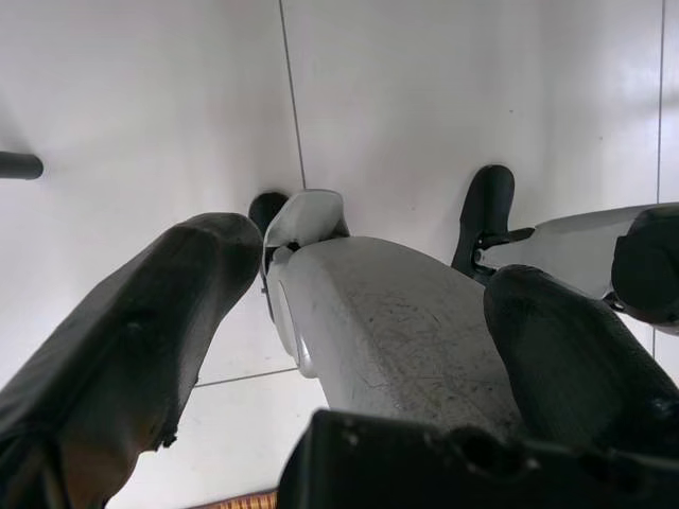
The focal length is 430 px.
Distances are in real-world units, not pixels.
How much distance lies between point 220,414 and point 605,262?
1.674 feet

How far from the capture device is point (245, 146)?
557 millimetres

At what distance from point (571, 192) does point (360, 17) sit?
38.8 cm

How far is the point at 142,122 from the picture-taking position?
533mm

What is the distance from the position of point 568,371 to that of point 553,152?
0.63 meters

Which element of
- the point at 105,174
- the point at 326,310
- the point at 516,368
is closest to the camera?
the point at 516,368

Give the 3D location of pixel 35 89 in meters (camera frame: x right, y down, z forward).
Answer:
(-0.369, -0.194, 0.509)

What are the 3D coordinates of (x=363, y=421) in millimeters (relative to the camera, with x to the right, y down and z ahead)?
(2, 18, 46)

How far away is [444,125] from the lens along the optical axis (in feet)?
1.95

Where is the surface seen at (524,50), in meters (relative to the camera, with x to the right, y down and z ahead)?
(0.247, -0.280, 0.595)

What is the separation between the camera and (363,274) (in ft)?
0.54

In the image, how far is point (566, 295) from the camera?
80 mm

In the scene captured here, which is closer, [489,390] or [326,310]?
[489,390]

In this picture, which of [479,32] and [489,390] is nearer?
[489,390]

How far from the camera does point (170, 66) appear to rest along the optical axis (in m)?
0.53

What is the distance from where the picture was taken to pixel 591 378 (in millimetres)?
68

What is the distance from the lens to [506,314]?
0.09m

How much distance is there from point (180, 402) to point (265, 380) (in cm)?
55.9

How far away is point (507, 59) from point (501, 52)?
0.53 inches

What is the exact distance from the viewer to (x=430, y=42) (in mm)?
575

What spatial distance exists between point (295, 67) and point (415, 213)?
0.25 m

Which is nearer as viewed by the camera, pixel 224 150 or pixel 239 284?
pixel 239 284

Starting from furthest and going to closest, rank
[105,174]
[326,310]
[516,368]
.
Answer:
1. [105,174]
2. [326,310]
3. [516,368]
